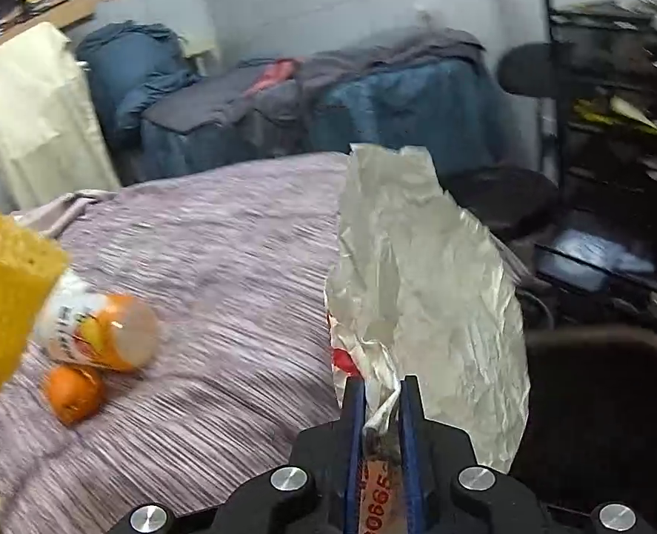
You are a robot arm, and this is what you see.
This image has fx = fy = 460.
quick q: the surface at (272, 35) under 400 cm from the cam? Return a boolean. true
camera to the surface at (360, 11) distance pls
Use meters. About 1.509 m from the camera.
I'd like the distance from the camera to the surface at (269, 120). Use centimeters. Roughly 90.8 cm from the viewpoint.
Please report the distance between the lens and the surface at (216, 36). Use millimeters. Around 2783 mm.
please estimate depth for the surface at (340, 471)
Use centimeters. Depth: 8.2 cm.
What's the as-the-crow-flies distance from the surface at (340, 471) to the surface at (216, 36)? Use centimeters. The distance is about 324.3 cm.
